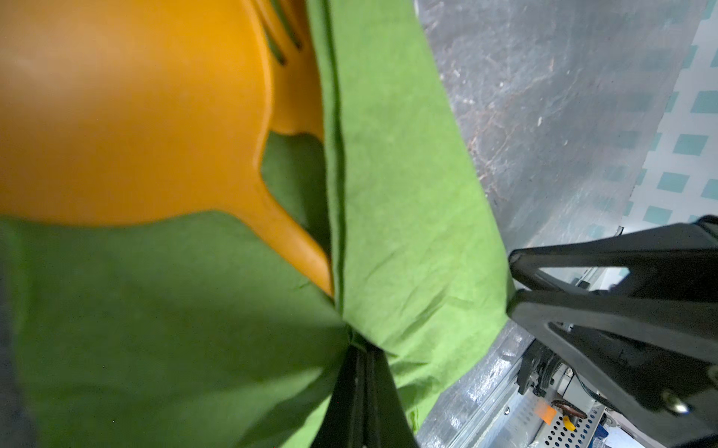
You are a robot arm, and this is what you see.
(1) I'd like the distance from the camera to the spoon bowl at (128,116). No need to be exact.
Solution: approx. 4 centimetres
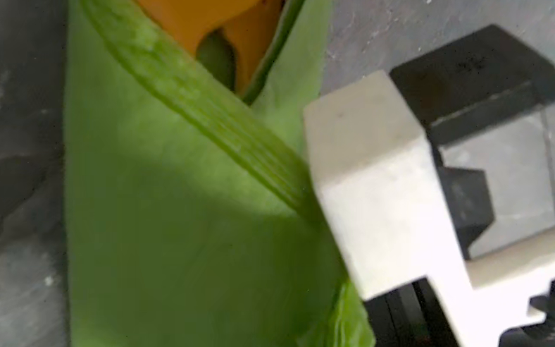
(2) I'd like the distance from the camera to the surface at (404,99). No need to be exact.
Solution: approx. 8 centimetres
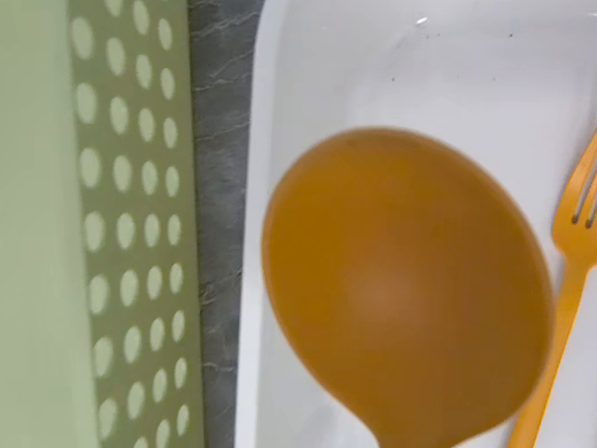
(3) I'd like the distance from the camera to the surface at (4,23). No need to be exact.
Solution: approx. 24 centimetres
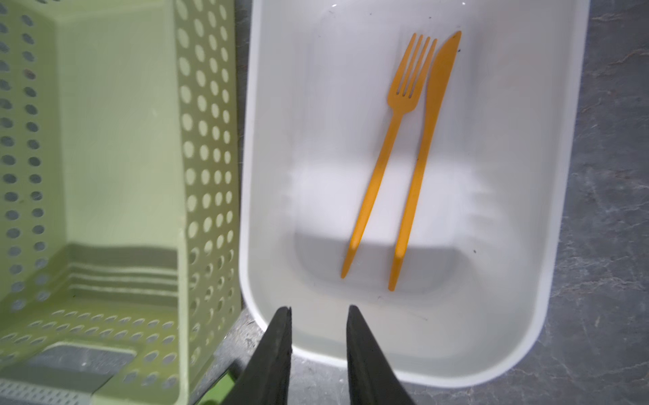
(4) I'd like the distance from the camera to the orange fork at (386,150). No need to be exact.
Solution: approx. 18 centimetres
